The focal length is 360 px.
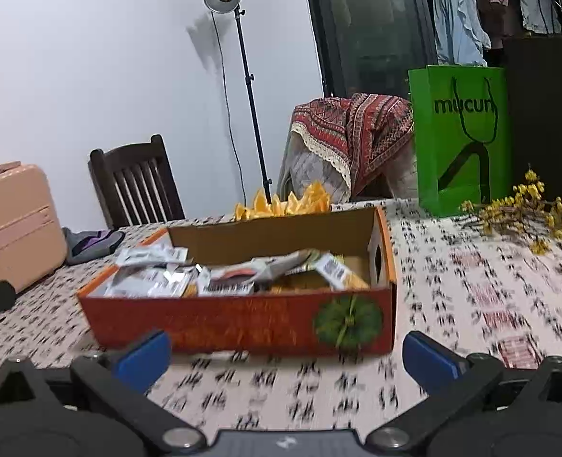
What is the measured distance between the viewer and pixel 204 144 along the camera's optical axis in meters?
1.778

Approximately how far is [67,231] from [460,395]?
843 millimetres

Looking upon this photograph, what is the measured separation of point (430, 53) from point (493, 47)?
1.043m

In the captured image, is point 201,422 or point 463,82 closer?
point 201,422

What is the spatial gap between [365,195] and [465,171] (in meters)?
0.716

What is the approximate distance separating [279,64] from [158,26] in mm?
715

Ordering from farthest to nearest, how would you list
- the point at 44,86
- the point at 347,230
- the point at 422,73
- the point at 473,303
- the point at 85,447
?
the point at 44,86
the point at 422,73
the point at 347,230
the point at 473,303
the point at 85,447

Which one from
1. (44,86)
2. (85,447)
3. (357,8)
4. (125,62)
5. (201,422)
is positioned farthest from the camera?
(357,8)

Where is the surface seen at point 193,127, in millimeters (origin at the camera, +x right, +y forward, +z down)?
(-431, 1672, -503)

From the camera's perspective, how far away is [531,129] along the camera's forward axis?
0.488 meters

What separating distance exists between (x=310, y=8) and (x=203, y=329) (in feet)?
6.663

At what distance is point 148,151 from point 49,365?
1.052 meters

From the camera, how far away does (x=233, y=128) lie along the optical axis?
1.895 m

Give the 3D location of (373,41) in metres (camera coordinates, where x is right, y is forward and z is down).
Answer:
(0.544, 1.866, -1.121)

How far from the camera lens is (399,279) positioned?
41.7 centimetres

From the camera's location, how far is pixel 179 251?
15.93 inches

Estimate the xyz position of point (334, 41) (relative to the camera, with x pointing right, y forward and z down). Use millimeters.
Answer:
(304, 1869, -1099)

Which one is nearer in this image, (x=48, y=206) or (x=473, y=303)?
(x=473, y=303)

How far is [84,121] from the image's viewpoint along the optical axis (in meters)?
0.960

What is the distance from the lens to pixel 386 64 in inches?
74.99

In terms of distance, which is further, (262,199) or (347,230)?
(262,199)

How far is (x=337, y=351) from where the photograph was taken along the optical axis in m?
0.296

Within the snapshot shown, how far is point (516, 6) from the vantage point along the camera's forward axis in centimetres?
197.8
